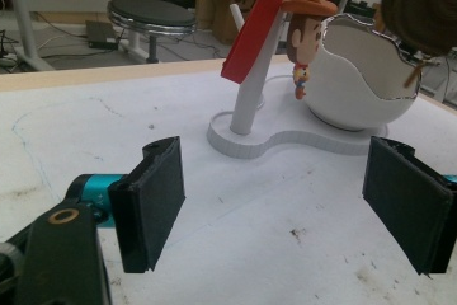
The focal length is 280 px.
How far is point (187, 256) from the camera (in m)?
0.16
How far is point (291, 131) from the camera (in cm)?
28.4
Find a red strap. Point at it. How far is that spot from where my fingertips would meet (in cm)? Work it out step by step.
Where the fingertips would meet: pixel (273, 170), depth ≈ 11.4 cm
Red strap: pixel (246, 46), depth ≈ 20.0 cm
Forward = object depth − fingertip depth = 20.0 − 11.4 = 8.6 cm
Right of the fingertips ≈ -1.2 cm
Down from the fingertips ≈ -8.5 cm
Straight-line distance = √(forward² + right² + down²) = √(8.6² + (-1.2)² + (-8.5)²) = 12.2 cm
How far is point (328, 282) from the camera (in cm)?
17.2
